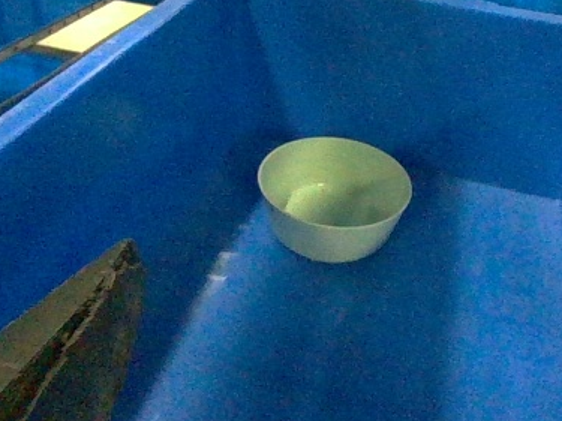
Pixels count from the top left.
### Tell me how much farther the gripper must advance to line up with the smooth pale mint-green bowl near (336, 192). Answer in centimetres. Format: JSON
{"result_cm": 35.3}

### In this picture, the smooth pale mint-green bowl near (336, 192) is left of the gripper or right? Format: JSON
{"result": "left"}

